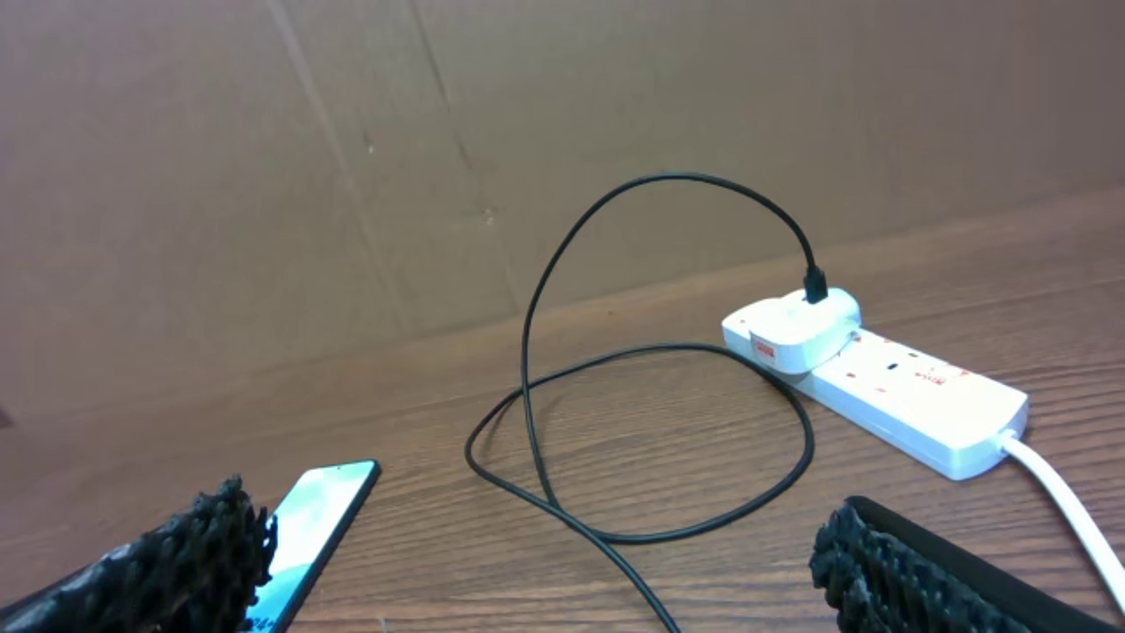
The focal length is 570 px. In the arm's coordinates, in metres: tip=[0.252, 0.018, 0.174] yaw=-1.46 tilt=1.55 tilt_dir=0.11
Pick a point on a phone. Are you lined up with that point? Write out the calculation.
Phone: pixel (319, 509)
Going straight down, the gripper lands: below the picture
Error right in the picture ≈ -0.242 m
Error up in the picture ≈ 0.250 m
Picture right, in the arm's axes = (cos(yaw), sin(yaw)) = (cos(-1.46), sin(-1.46)) = (0.111, -0.994)
Picture up, in the arm's axes = (-sin(yaw), cos(yaw)) = (0.994, 0.111)
Move = error right × picture right + error up × picture up = -0.242 × (0.111, -0.994) + 0.250 × (0.994, 0.111) = (0.222, 0.268) m
Target = tip + move = (0.252, 0.018) + (0.222, 0.268) = (0.474, 0.286) m
Distance to move = √(0.222² + 0.268²) = 0.348 m
Lined up (within 0.02 m)? 0.348 ≥ 0.02, so no
